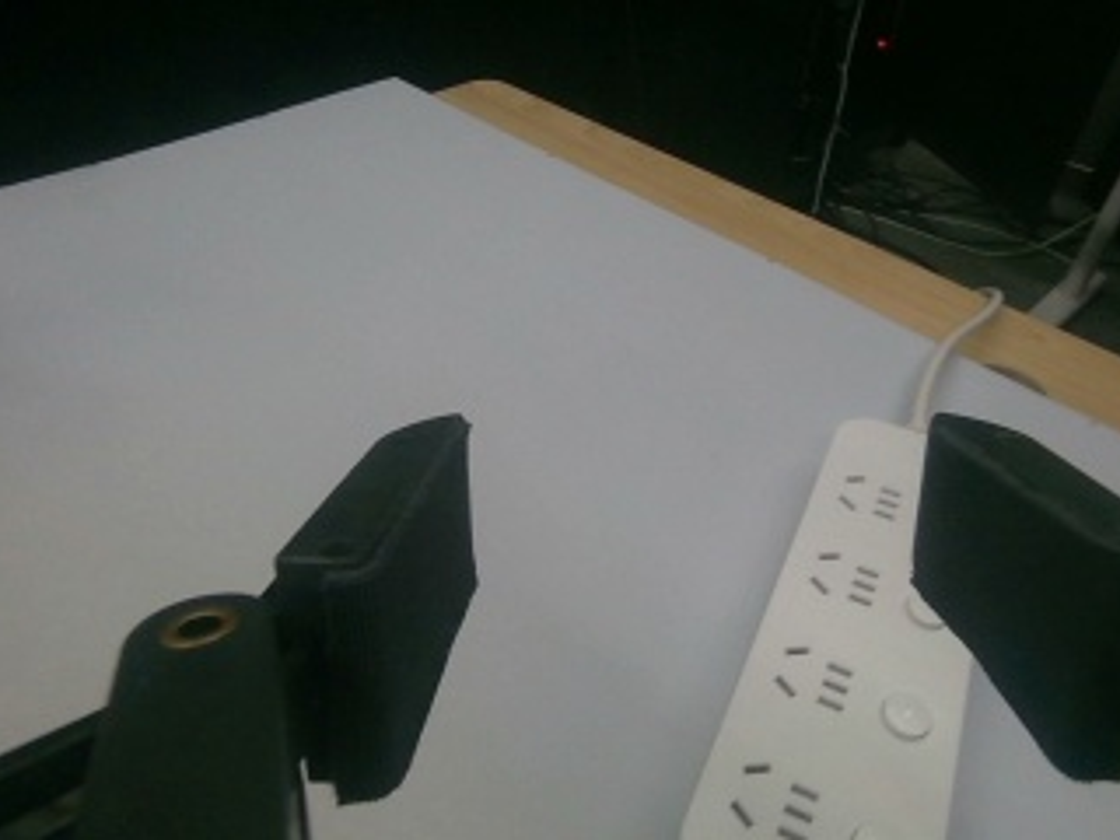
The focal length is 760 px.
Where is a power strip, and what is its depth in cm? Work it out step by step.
Location: (831, 761)
Endpoints: (765, 621), (964, 698)
Apparent size = sqrt((964 - 765)^2 + (698 - 621)^2) = 213 px
Real size ≈ 6.4 cm
Distance from the camera = focal length * real size / apparent size = 760 * 6.4 / 213 = 22.8 cm
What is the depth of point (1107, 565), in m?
0.069
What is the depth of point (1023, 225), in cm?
179.5
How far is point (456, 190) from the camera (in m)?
0.519
